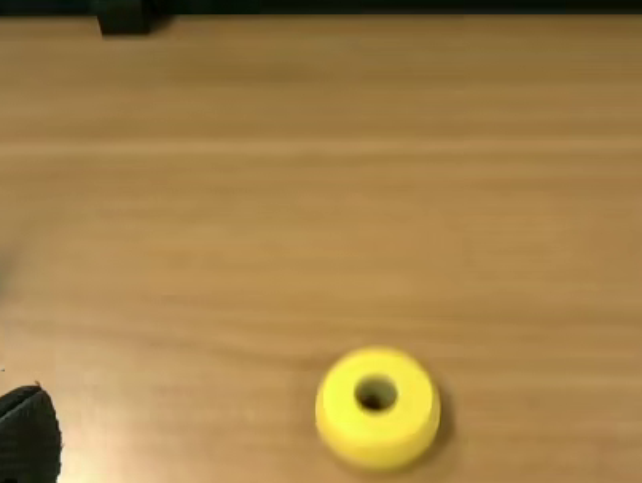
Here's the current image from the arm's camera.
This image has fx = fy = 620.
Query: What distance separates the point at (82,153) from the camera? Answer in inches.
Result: About 16.7in
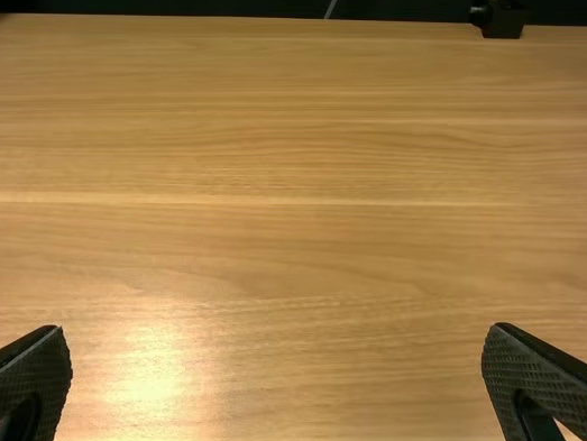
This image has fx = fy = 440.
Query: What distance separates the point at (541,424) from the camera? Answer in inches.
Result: About 2.7in
